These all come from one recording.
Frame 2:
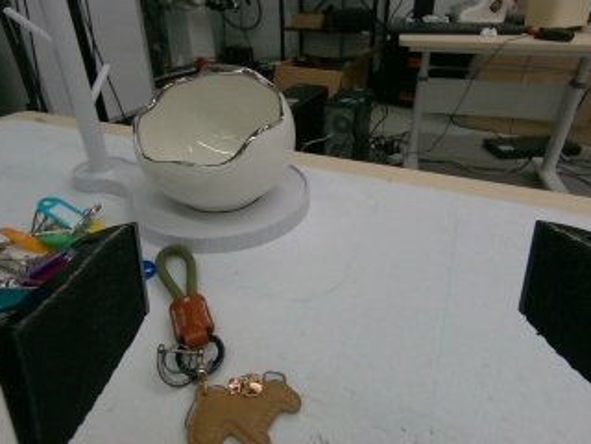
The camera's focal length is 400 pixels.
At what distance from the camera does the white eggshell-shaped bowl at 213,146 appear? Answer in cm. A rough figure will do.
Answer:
38
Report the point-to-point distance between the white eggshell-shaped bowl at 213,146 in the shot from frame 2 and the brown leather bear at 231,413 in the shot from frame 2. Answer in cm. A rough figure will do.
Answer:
25
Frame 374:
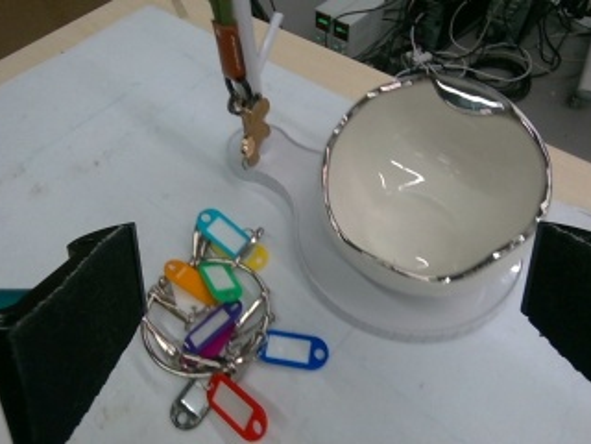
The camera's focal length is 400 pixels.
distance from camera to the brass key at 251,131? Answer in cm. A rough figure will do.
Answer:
30
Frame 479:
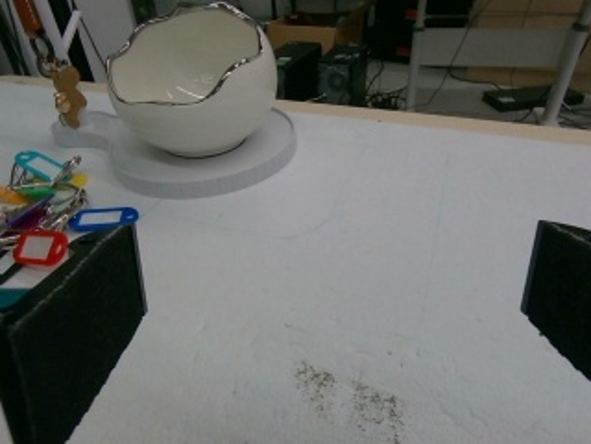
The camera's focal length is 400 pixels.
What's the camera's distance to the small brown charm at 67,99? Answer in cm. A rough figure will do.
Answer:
37
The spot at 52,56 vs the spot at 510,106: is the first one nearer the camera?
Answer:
yep
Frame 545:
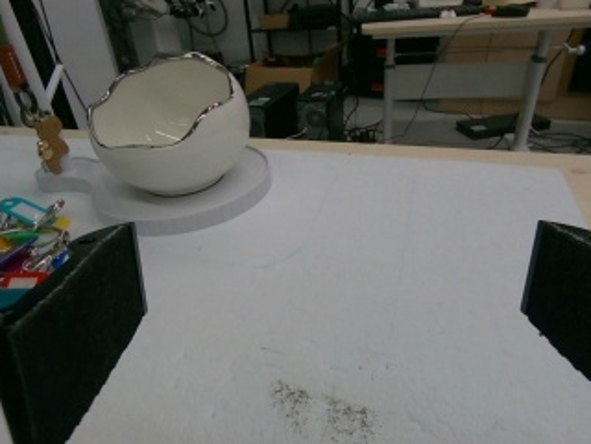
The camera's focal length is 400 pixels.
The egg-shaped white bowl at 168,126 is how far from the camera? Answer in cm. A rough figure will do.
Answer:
39
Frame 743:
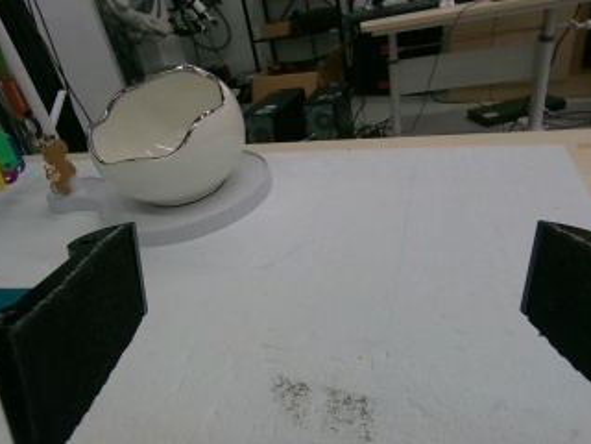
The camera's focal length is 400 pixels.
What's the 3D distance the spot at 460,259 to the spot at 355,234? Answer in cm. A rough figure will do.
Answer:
8
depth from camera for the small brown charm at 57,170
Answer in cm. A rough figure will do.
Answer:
40
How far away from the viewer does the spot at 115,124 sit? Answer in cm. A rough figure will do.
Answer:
37
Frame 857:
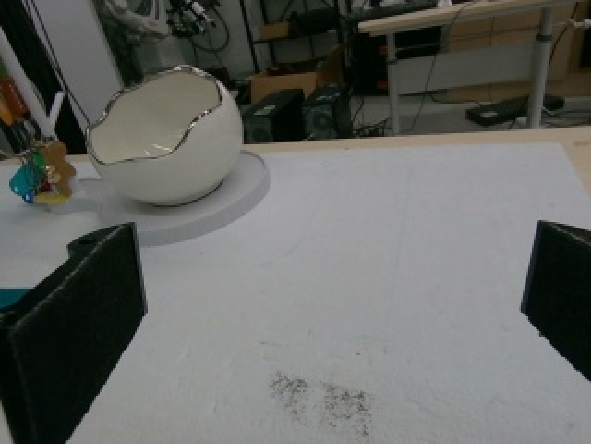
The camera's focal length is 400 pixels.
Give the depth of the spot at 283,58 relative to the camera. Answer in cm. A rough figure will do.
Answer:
316
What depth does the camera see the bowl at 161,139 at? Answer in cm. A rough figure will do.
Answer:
40
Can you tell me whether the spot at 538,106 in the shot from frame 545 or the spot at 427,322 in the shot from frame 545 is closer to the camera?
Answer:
spot at 427,322 in the shot from frame 545
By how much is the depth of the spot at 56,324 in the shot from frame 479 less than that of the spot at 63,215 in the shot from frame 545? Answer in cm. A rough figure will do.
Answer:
30
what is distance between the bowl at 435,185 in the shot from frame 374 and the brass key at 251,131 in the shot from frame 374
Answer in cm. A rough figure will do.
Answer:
14
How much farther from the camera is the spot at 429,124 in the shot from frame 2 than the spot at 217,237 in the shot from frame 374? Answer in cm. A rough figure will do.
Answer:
209
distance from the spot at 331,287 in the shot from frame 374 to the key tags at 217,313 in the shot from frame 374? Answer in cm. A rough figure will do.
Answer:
8
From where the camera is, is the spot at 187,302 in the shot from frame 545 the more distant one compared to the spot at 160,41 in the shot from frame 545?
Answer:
nope
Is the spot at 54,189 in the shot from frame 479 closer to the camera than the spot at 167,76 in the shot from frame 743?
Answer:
yep
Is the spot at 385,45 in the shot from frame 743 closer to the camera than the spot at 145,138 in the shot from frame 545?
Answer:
nope
